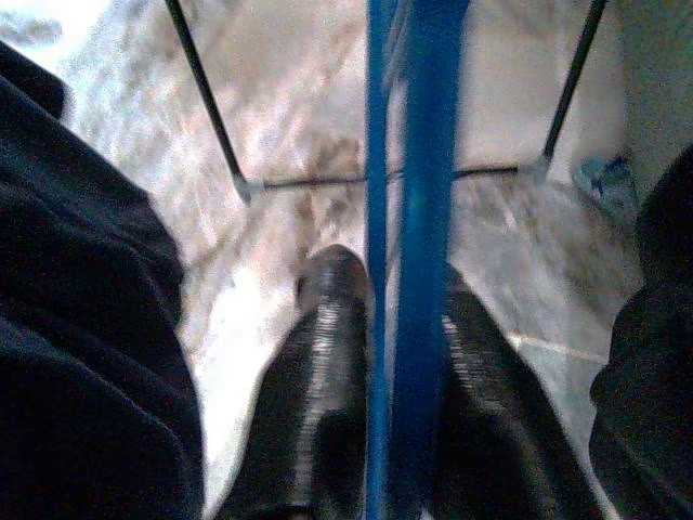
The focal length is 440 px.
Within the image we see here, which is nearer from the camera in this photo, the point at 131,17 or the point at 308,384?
the point at 308,384

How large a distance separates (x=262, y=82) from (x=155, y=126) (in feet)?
0.81

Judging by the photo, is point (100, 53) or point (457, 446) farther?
point (100, 53)

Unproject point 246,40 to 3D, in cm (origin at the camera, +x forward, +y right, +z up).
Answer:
(96.5, -21.8, 47.8)

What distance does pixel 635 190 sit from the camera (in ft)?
2.48

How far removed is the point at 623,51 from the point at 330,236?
66.8 centimetres

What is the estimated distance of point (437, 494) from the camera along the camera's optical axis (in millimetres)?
61

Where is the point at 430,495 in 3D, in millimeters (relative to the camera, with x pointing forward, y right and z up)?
(63, 12, -34)

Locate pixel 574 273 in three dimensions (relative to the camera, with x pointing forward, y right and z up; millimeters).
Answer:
(743, 387, -26)

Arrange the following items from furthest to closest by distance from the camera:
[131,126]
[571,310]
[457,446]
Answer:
1. [131,126]
2. [571,310]
3. [457,446]

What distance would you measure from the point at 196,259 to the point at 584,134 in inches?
30.08

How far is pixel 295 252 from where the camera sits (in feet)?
2.69

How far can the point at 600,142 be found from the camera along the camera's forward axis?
31.79 inches

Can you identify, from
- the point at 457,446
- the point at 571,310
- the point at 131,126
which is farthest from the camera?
the point at 131,126

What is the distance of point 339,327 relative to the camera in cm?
6.8

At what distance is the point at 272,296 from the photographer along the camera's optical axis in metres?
0.80

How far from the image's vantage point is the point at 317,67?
920 mm

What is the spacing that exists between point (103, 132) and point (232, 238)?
39.7cm

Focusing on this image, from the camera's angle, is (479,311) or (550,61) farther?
(550,61)

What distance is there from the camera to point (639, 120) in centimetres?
76.2

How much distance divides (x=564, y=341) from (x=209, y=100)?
696 mm

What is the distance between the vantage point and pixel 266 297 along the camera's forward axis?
31.62 inches

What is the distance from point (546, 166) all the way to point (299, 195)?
457 mm
